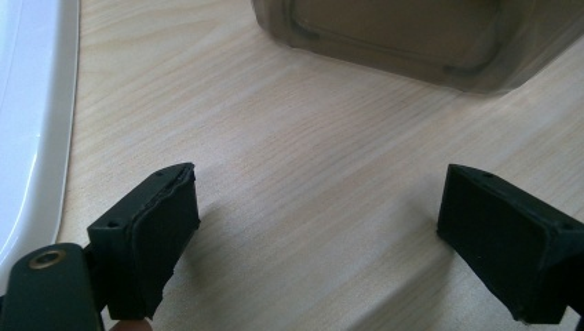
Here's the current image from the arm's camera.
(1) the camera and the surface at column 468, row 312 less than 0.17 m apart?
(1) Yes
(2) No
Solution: 1
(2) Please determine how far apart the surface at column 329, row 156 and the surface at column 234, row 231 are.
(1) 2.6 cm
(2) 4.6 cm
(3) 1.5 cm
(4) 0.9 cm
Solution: 2
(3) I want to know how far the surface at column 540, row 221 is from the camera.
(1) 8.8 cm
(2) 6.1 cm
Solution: 2
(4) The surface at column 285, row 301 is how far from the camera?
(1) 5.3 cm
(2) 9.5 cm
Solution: 2
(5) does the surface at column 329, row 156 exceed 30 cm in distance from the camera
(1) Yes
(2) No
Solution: 2
